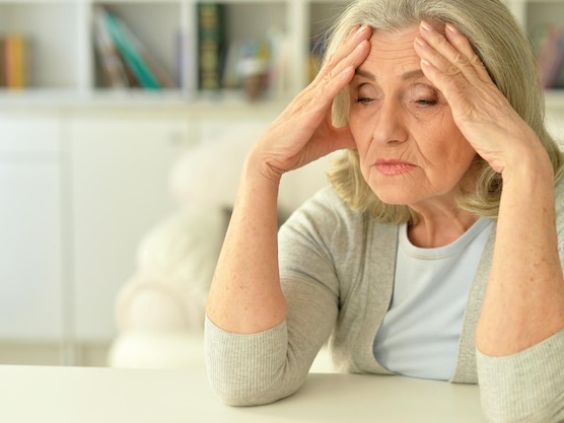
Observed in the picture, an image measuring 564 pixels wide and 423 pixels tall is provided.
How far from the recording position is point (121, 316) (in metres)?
2.91

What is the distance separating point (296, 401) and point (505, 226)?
326mm

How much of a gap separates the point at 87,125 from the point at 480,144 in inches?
118

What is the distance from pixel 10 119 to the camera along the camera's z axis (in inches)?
158

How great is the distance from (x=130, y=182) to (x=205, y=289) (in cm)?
131

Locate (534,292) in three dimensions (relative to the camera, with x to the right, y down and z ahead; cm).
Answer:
(28, 9, 112)

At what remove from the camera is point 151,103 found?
401cm

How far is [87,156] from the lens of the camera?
4.04 meters

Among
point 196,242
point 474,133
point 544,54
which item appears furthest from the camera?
point 544,54

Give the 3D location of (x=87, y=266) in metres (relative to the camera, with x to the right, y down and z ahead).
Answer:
(-0.78, 0.22, 4.08)

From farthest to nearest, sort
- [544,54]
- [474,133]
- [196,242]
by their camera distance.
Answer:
[544,54] > [196,242] > [474,133]

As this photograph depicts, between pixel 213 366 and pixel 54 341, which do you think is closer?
pixel 213 366

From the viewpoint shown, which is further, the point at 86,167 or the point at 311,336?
the point at 86,167

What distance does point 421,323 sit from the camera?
1.43m

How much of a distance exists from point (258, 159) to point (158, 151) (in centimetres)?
271

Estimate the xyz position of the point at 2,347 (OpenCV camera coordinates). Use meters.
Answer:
(-1.14, 0.56, 4.17)

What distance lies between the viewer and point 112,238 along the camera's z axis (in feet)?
13.4

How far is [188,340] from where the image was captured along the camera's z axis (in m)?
2.79

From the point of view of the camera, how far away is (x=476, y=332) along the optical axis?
1.16 m

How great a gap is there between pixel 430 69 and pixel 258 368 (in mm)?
420

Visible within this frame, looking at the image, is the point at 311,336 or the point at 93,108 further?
the point at 93,108

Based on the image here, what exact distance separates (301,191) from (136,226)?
1.26 metres

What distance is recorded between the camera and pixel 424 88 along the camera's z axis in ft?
4.25
